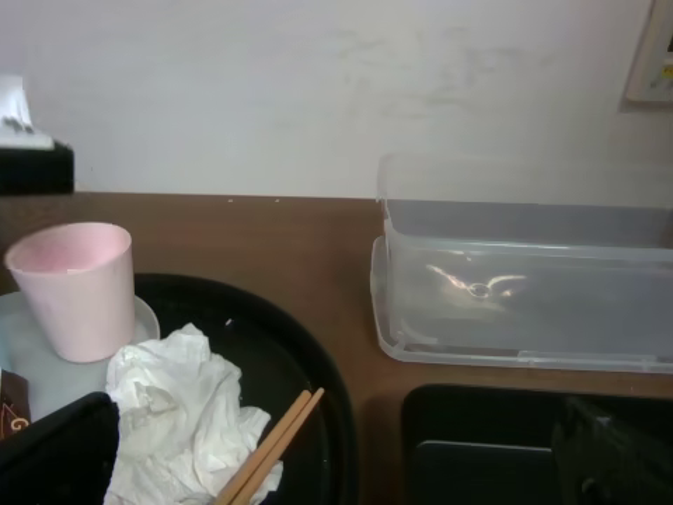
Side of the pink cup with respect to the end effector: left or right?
left

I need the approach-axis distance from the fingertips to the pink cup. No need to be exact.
19 cm

